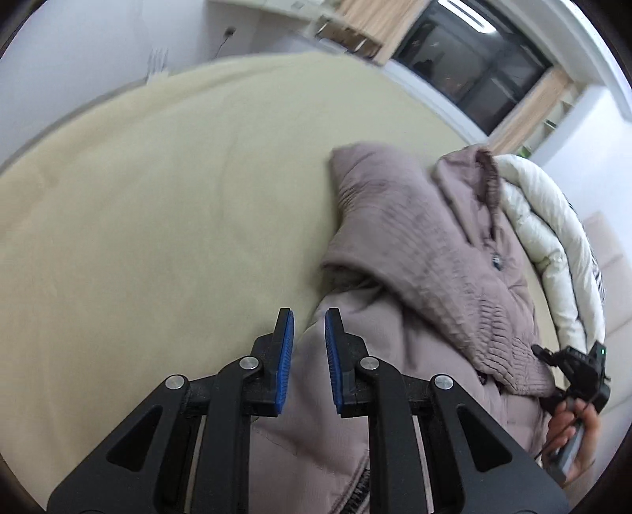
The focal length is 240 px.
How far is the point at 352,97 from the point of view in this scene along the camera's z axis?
1.548 ft

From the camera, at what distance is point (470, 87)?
172.6 cm

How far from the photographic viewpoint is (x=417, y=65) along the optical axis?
1.810 metres

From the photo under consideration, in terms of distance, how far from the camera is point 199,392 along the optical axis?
0.063 meters

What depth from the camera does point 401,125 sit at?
518mm

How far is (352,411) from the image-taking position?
0.065 meters

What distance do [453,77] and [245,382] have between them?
3.065m

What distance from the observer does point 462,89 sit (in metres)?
1.793

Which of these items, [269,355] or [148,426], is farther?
[269,355]

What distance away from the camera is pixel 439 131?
0.767m

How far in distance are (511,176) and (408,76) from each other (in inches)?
78.69

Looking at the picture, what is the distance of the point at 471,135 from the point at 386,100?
218.4cm

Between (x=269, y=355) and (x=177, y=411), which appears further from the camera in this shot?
(x=269, y=355)

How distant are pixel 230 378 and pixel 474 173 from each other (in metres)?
0.553

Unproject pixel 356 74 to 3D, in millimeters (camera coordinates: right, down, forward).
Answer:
(154, -701, 698)

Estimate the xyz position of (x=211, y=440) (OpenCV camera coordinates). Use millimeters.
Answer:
(-25, 43, 43)

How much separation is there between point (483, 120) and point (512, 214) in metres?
2.166

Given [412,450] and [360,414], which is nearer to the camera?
[412,450]

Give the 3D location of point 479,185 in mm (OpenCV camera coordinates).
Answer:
(372, -172, 438)

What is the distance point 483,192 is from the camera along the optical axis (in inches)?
17.29

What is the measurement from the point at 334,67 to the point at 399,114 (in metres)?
0.295
